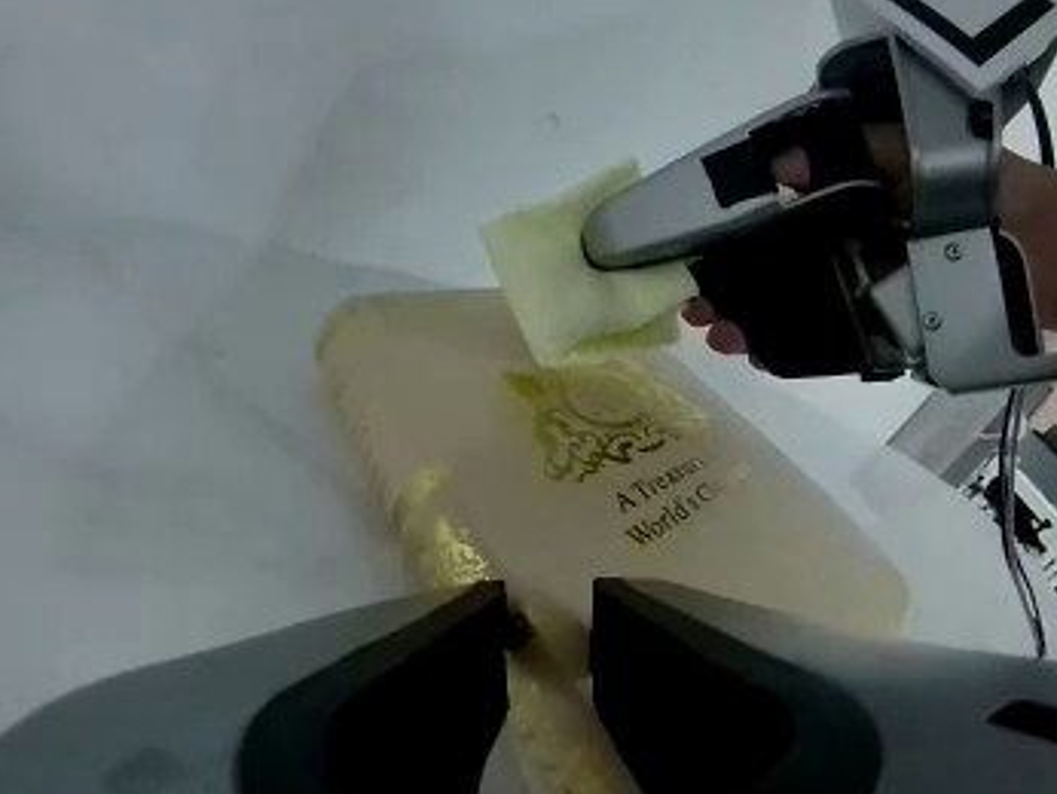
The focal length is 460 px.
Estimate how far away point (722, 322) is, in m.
0.181
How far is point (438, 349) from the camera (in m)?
0.173
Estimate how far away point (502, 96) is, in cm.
23.7
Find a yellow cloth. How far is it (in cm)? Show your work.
Location: (575, 313)
Edges: (560, 200), (626, 348)
Apparent span = sqrt((626 - 560)^2 + (348 - 200)^2) = 162 px
True span ≈ 6.7 cm
Depth = focal length * true span / apparent span = 460 * 6.7 / 162 = 19.0 cm
